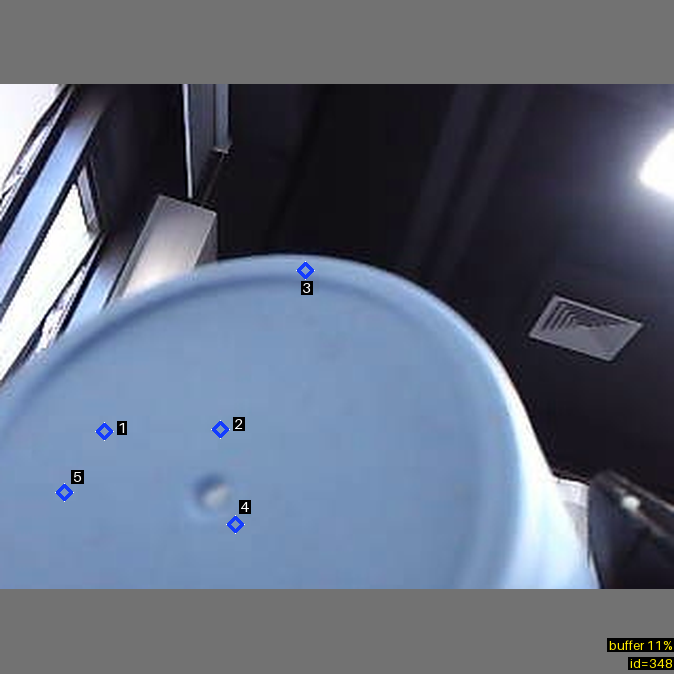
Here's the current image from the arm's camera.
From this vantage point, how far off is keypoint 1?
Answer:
The depth is 9.5 cm.
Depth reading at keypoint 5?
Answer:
Approximately 9.1 cm.
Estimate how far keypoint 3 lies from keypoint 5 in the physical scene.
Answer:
Roughly 3.3 cm.
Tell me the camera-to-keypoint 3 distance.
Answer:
I'd say 10.2 cm.
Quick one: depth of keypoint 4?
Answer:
Approximately 8.6 cm.
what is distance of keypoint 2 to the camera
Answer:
Close to 9.3 cm.
